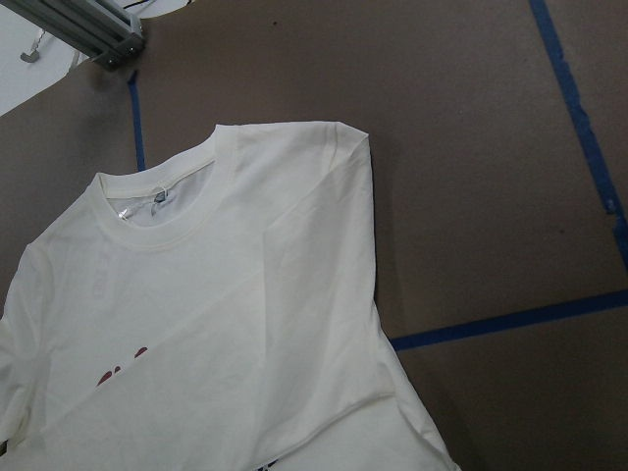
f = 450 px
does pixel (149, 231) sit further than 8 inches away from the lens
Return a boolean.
True
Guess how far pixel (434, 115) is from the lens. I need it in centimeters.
Maybe 36.5 centimeters.
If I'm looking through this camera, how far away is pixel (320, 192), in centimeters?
I'd say 37.5 centimeters.
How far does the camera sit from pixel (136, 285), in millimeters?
Depth: 466 millimeters.
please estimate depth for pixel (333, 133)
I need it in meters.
That's 0.397 meters.
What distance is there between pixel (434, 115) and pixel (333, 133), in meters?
I get 0.086 meters.
